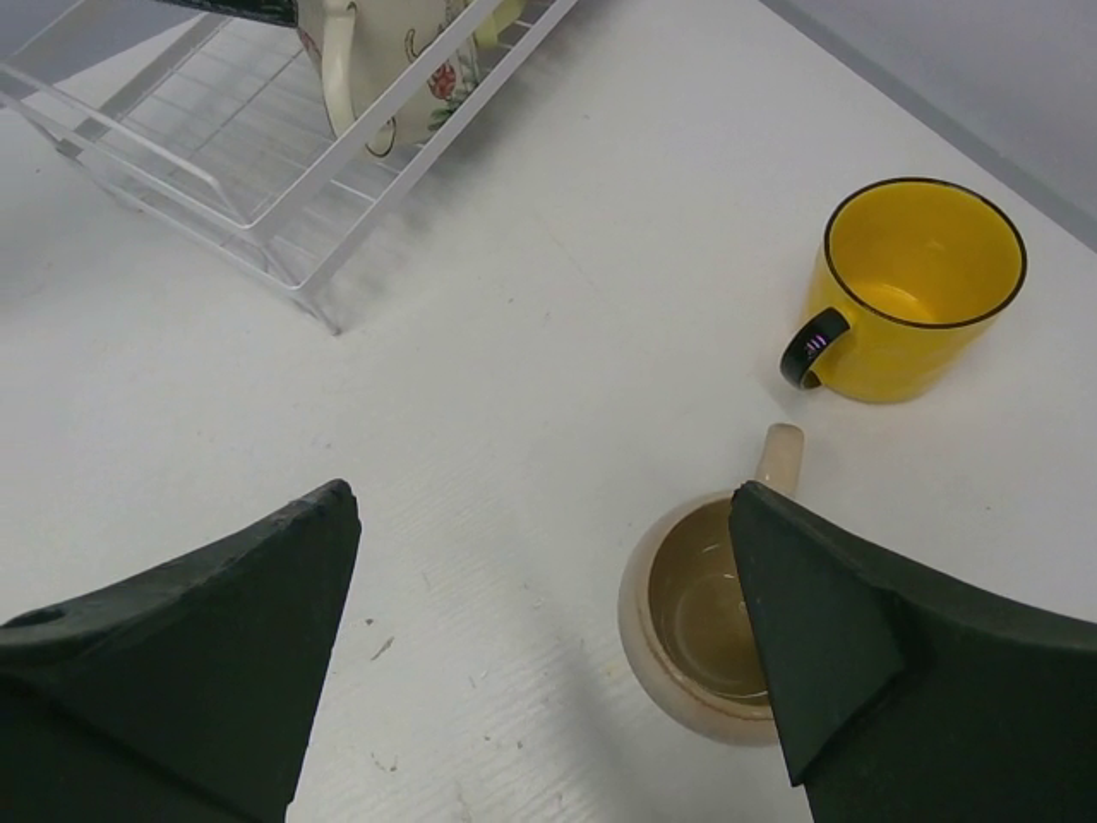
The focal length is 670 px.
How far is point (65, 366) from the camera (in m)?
0.456
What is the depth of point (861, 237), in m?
0.354
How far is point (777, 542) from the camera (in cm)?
11.9
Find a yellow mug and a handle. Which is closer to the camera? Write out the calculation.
Yellow mug: pixel (919, 264), depth ~ 36.2 cm
Handle: pixel (828, 324), depth ~ 30.9 cm
Compare the depths: 30.9 < 36.2
Closer to the camera: handle
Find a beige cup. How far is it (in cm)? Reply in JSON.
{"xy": [683, 621], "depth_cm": 32.7}
